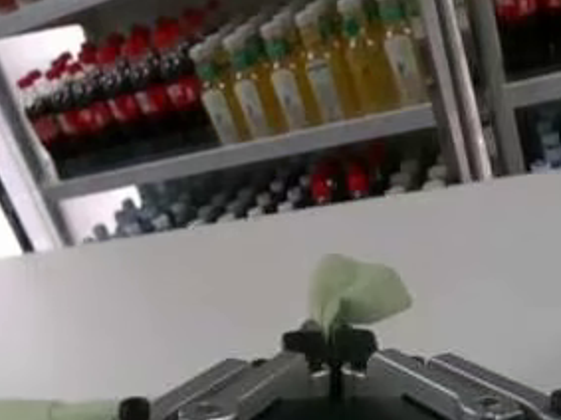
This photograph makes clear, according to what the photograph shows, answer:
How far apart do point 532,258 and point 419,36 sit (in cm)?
56.5

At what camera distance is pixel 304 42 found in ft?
3.664

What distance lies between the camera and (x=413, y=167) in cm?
123.2

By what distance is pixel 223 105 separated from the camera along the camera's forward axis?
1.217 m

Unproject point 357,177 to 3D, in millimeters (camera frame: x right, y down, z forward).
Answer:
(142, -60, 1190)

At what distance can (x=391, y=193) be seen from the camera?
3.847ft

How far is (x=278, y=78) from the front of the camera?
3.779ft

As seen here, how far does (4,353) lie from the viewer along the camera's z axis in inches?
22.15

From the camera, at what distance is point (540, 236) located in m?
0.436

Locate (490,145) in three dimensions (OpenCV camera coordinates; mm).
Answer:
(310, -95, 952)

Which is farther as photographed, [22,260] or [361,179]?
[361,179]

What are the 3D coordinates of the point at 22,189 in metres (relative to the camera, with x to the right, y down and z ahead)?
(-0.908, -0.075, 2.367)

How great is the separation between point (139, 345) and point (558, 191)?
0.332 metres

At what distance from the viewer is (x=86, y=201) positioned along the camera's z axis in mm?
2292

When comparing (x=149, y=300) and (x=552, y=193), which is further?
(x=149, y=300)

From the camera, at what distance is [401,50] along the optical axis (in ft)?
3.451

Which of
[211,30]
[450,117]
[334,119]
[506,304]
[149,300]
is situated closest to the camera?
[506,304]

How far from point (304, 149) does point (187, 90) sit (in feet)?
0.836

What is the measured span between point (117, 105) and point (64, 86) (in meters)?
0.134

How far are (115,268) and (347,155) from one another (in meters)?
0.733

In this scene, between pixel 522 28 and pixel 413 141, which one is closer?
pixel 522 28

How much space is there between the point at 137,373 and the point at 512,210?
0.959 ft

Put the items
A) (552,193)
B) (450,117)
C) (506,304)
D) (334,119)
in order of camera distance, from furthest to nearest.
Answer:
(334,119) > (450,117) > (552,193) > (506,304)
